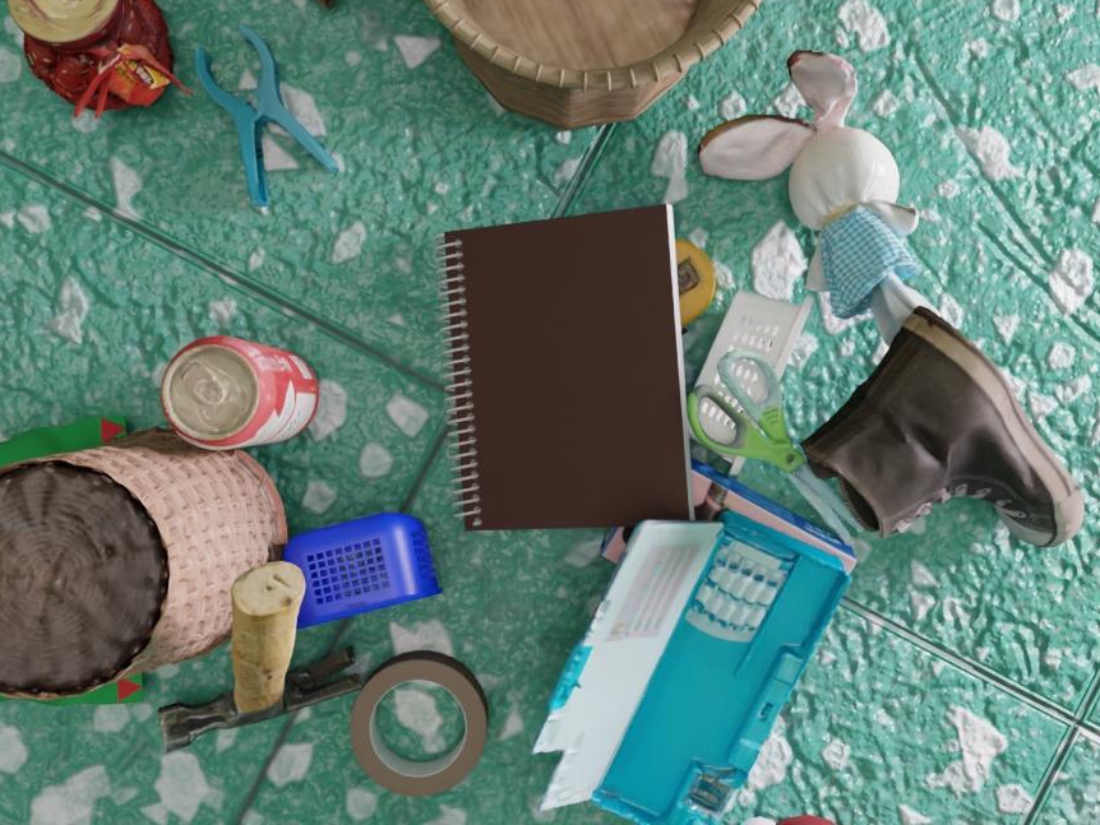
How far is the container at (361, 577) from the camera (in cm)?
77.4
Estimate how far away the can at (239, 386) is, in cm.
74.3
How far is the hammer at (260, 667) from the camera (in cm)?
67.4
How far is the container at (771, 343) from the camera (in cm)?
80.2
